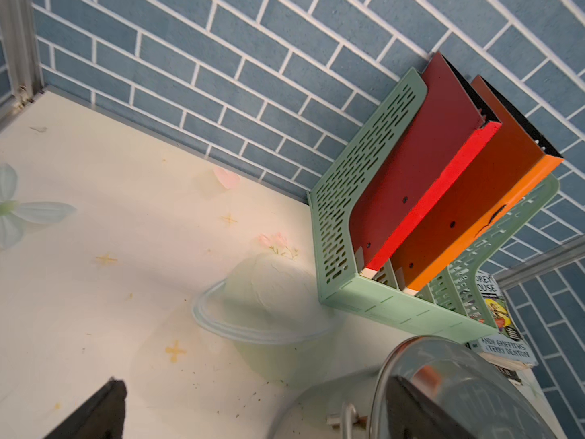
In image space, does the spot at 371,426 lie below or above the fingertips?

below

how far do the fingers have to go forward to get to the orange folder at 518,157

about 22.3 centimetres

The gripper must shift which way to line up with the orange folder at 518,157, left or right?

right

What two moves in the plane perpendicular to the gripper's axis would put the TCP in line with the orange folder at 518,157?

right 27.6 centimetres and up 2.3 centimetres

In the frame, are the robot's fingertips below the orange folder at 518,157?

yes

